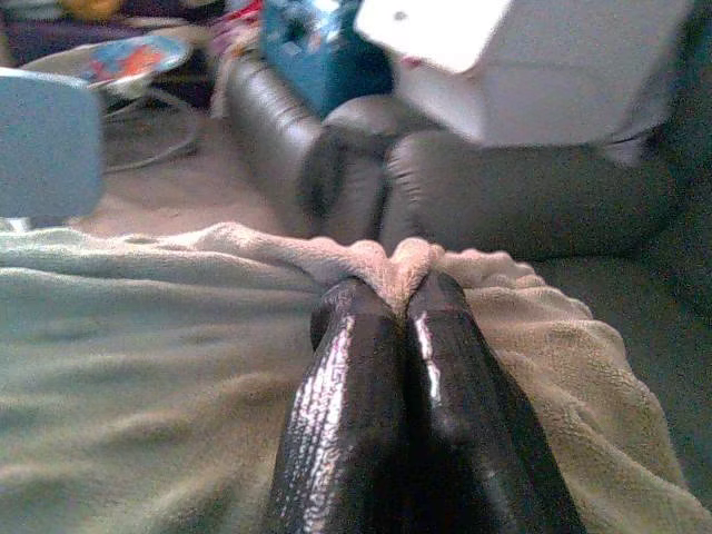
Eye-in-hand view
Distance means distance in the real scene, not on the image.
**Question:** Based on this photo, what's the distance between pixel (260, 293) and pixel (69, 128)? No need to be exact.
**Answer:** 64cm

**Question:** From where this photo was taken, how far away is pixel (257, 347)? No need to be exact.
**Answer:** 10cm

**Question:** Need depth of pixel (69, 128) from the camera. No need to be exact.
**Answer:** 60cm

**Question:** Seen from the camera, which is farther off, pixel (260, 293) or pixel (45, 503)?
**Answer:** pixel (260, 293)

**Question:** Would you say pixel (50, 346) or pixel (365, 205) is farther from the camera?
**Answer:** pixel (365, 205)

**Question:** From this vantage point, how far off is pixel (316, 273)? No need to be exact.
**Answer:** 11cm

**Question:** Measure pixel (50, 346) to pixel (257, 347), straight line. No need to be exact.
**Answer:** 4cm

